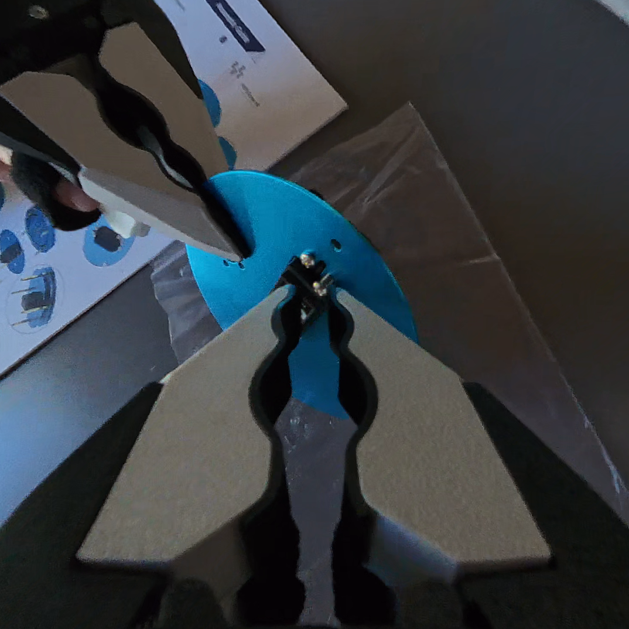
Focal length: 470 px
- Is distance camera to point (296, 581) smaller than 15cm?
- no
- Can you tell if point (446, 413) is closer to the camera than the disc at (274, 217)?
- yes
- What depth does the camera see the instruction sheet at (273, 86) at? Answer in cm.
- 29.7cm
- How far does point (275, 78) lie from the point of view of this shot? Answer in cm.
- 29.9cm
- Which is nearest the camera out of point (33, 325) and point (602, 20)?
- point (602, 20)
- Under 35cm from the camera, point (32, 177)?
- yes
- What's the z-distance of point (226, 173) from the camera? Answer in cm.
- 17.4cm
